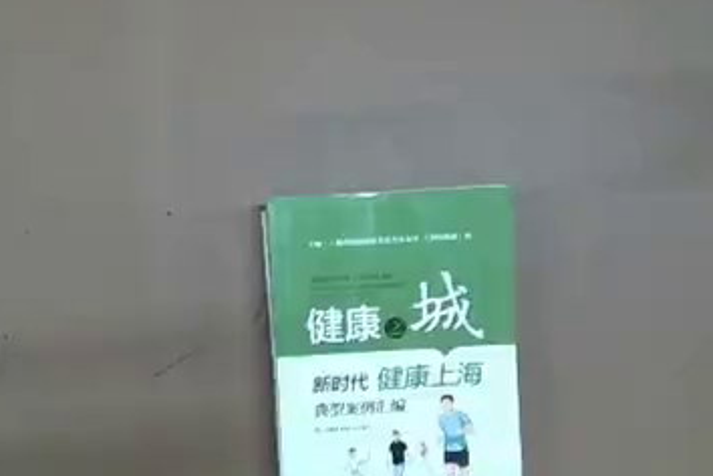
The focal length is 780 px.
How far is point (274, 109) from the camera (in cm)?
59.0
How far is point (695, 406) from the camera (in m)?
0.605
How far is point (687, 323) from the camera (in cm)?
60.3
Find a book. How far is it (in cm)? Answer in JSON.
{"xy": [391, 285], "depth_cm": 55.5}
